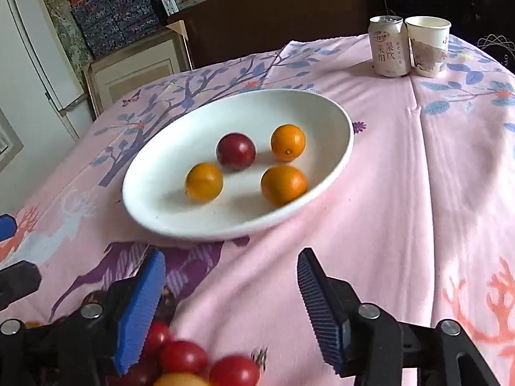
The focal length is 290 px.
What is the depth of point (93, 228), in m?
0.341
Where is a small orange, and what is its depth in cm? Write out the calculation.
Pixel: (286, 142)
Edges: (270, 142), (305, 142)
Size in the image = 305 - 270 = 35 px
Actual size ≈ 3.6 cm
Distance from the camera = focal length · actual size / size in the image = 290 · 3.6 / 35 = 29.8 cm
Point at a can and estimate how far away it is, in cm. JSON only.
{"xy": [390, 46], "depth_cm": 35.6}
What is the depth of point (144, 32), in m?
1.344
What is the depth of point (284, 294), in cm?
20.0
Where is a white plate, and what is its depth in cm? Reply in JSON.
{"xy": [154, 198], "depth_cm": 31.7}
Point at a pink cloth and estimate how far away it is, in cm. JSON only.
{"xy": [466, 205], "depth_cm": 18.6}
